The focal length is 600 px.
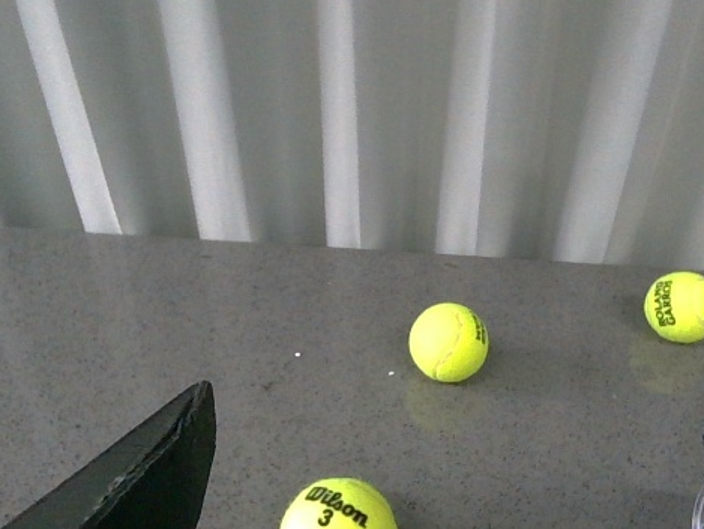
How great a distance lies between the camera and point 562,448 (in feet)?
1.474

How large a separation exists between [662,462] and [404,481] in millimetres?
201

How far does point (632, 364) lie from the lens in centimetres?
53.9

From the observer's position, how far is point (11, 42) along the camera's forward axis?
2.214ft

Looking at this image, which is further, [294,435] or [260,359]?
[260,359]

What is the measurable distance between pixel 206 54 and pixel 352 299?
29.1 centimetres

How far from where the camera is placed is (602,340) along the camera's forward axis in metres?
0.572

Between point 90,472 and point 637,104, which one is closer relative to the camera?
point 90,472

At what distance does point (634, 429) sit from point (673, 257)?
32.5 centimetres

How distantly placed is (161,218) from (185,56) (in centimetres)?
22.6

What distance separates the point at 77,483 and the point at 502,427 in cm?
43.6

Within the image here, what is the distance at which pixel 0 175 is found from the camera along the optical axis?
766mm

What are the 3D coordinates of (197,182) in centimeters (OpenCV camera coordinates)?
(-18.0, -9.6, 72.2)

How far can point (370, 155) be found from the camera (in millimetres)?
665

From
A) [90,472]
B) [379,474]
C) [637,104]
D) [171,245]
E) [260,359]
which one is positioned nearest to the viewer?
[90,472]

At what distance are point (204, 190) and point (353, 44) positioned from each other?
24.9 centimetres

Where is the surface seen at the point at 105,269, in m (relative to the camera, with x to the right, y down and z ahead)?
(-0.271, 0.006, 0.684)

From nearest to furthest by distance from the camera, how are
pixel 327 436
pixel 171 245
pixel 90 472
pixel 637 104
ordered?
pixel 90 472
pixel 327 436
pixel 637 104
pixel 171 245

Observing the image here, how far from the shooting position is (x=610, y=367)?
53.5 cm

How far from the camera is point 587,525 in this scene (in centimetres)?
39.0

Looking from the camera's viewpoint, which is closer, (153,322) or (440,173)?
(153,322)

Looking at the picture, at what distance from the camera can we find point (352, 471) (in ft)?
1.421

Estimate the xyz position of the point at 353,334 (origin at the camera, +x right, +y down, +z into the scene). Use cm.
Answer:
(0.2, 6.8, 57.9)
